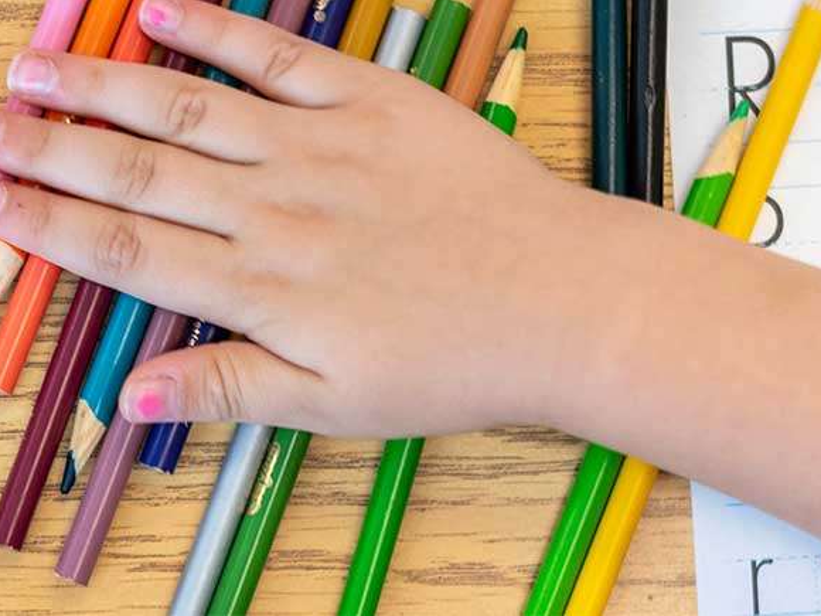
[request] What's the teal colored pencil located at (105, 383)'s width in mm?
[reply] Probably around 6 mm.
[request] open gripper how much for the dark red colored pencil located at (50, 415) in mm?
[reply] It measures about 7 mm.
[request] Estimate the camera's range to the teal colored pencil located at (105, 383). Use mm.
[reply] 379 mm or so.
